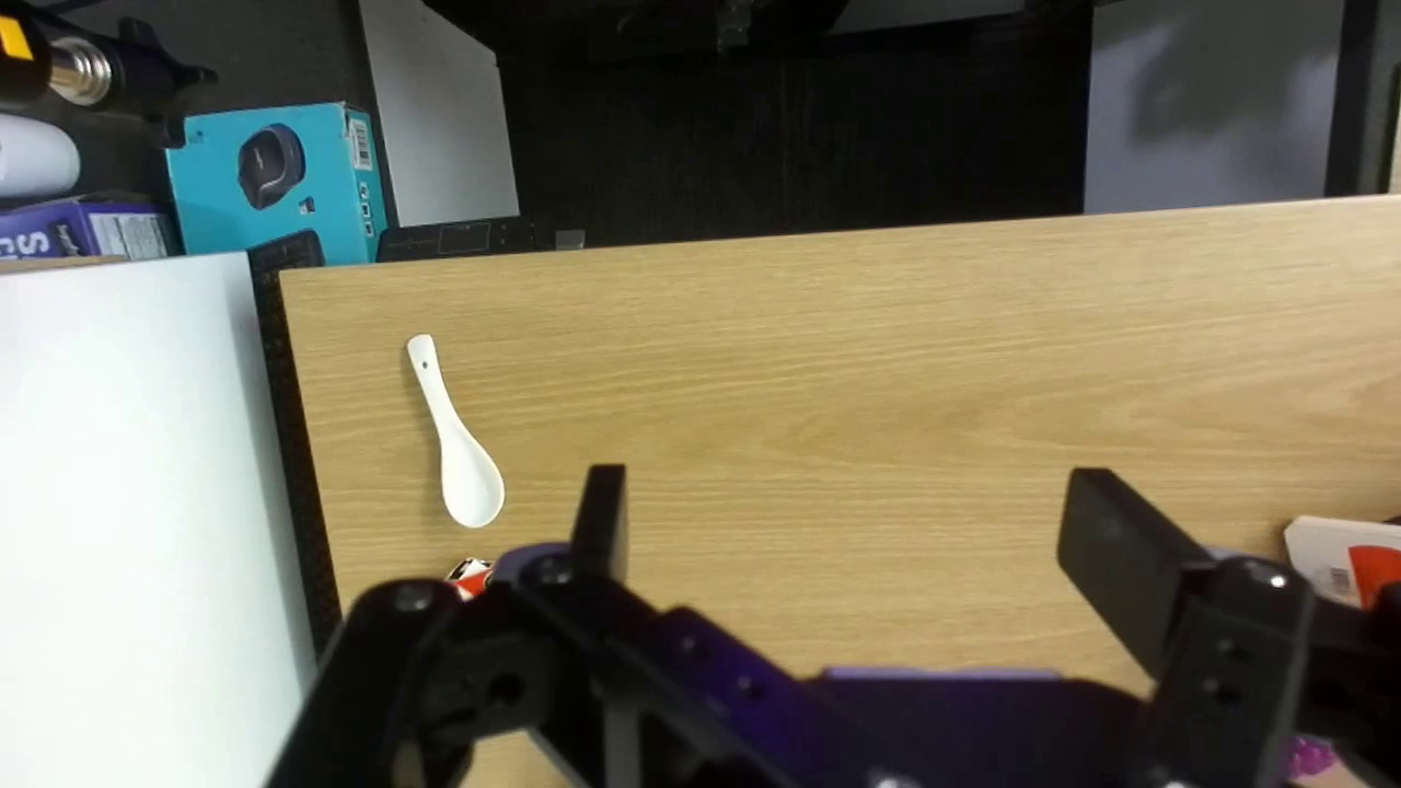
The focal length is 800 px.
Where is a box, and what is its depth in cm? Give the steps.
Location: (275, 167)
Endpoints: (175, 197), (380, 180)
Span in the image = √((380 - 175)² + (197 - 180)²) = 206 px
Actual span ≈ 15.1 cm
Distance from the camera = focal length · actual span / span in the image = 800 · 15.1 / 206 = 58.6 cm
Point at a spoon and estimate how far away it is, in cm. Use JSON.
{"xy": [474, 488], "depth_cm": 53.9}
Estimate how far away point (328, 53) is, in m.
0.745
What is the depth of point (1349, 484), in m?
0.570
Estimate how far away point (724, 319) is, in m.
0.556
